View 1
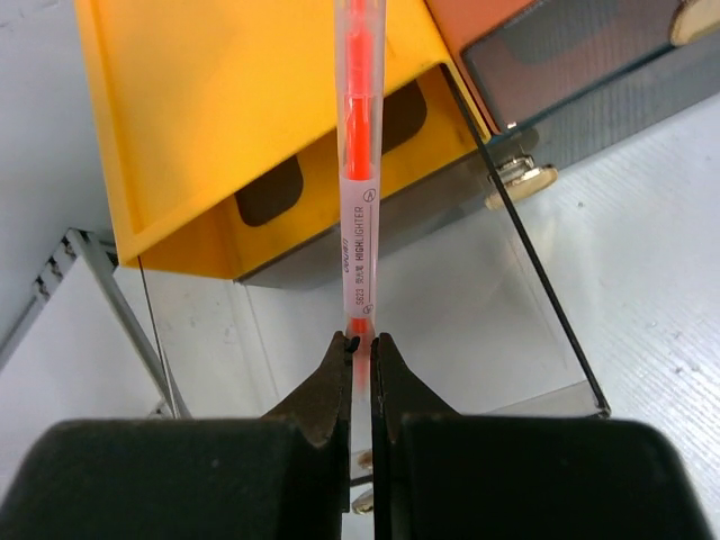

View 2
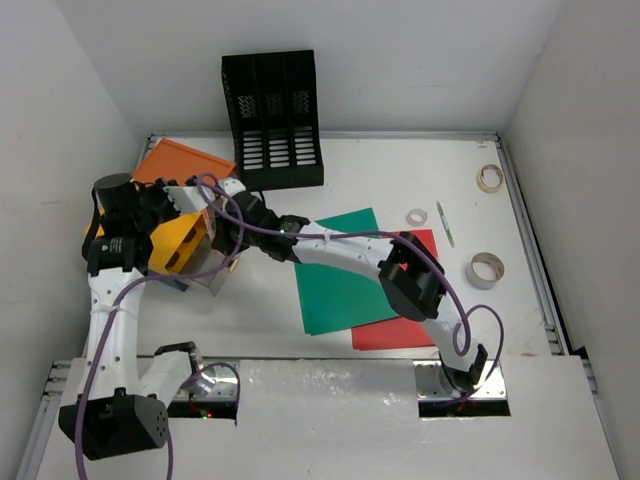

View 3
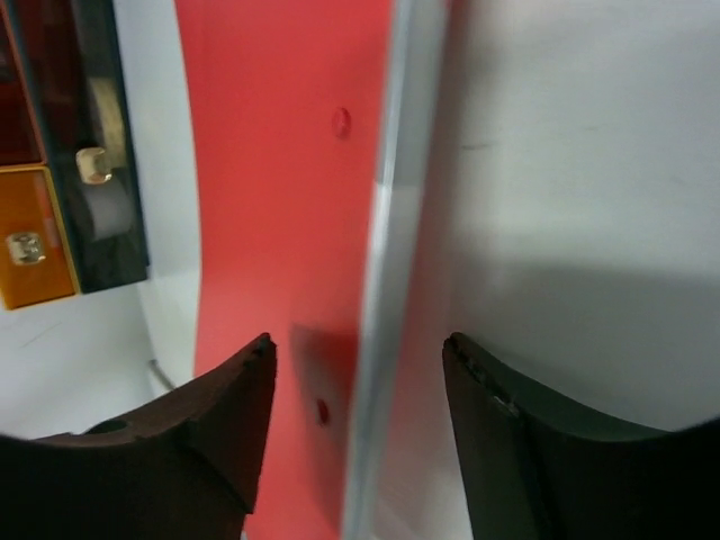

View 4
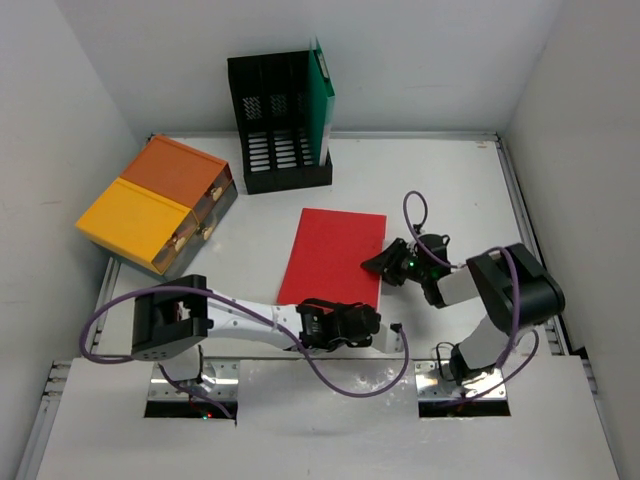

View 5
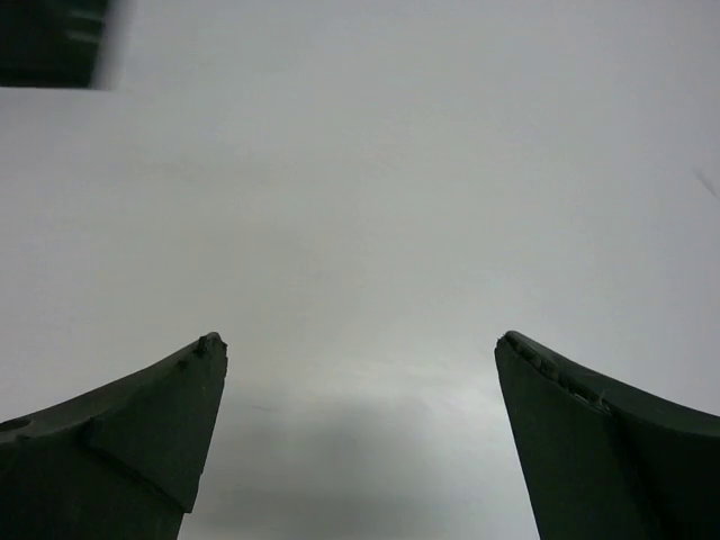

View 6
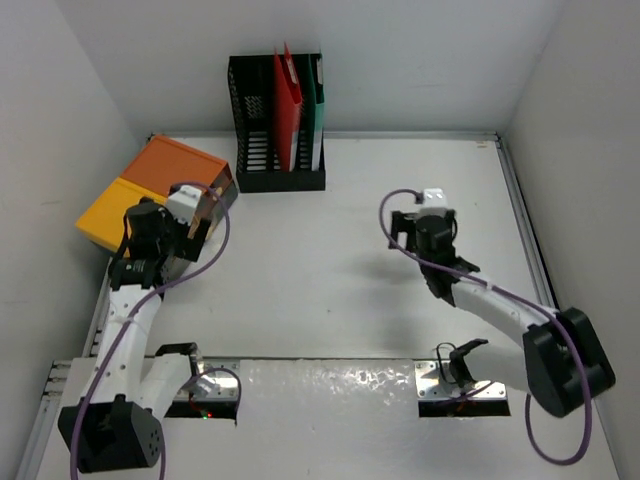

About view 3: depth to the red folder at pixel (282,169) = 18.7cm
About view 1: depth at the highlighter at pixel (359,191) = 10.4cm
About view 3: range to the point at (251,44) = 19.3cm
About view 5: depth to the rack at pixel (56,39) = 30.6cm
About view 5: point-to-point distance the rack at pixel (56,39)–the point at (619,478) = 40.0cm
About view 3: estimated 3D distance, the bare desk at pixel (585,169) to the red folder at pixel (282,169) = 12.3cm
